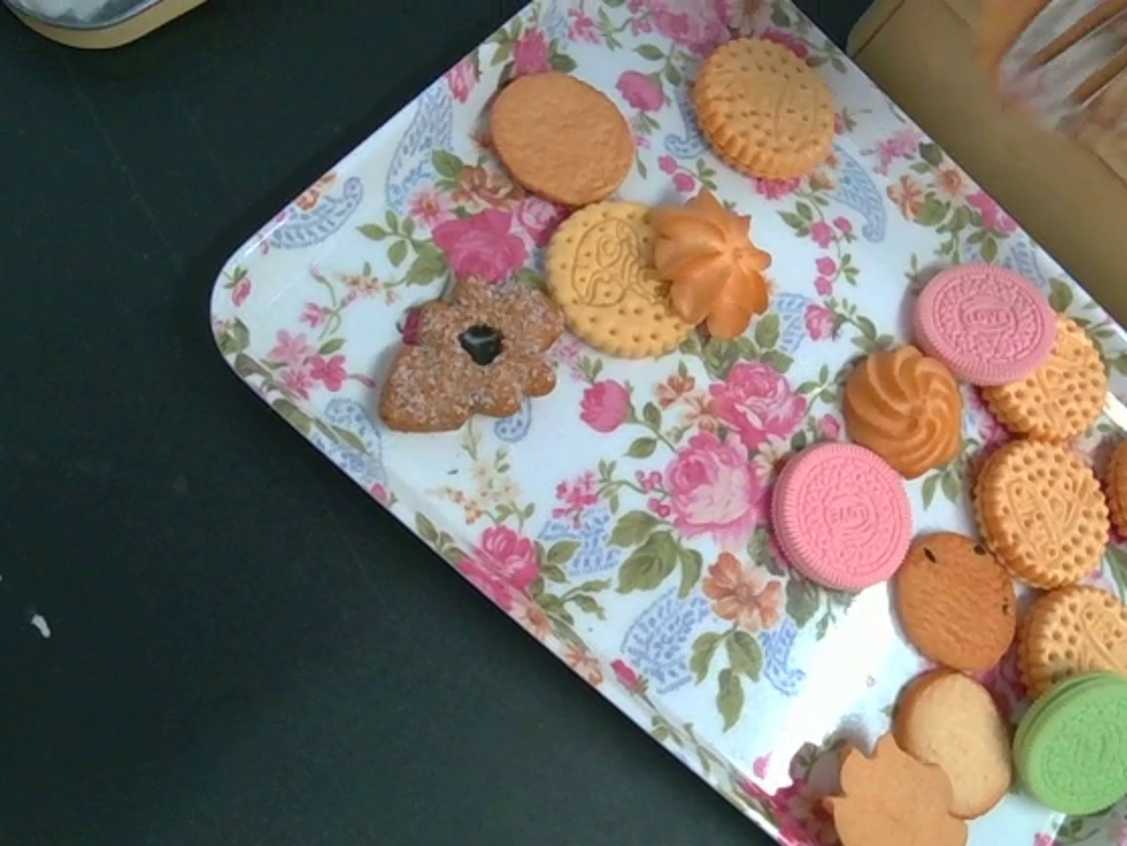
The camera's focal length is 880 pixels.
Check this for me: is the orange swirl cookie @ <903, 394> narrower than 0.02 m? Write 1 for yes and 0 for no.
0

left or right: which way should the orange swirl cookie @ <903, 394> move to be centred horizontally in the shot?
left

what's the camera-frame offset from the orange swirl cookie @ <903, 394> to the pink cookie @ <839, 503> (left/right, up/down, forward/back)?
0.023 m left, then 0.033 m down, then 0.010 m back

